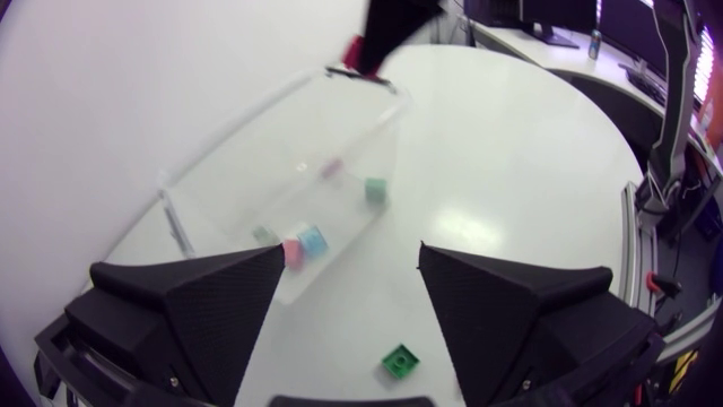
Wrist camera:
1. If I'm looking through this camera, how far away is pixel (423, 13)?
It's roughly 189 millimeters from the lens.
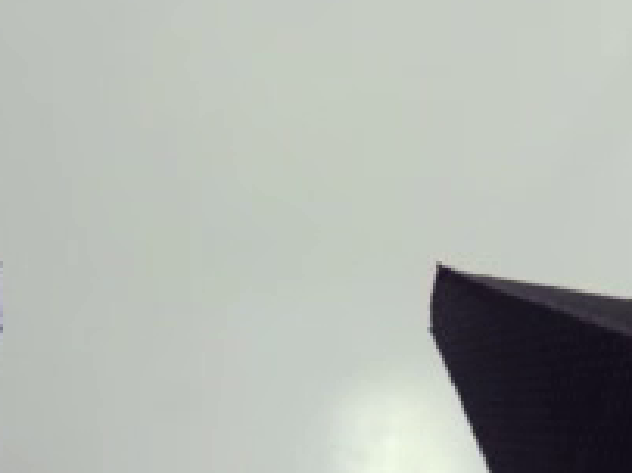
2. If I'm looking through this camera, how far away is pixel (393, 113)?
It's roughly 383 millimeters from the lens.
